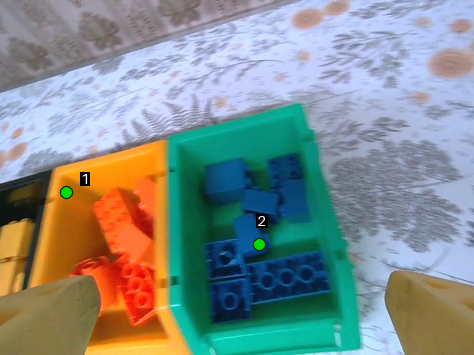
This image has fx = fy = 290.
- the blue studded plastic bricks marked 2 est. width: 2 cm
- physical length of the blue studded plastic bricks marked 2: 4 cm
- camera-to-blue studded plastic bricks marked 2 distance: 24 cm
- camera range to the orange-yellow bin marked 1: 27 cm
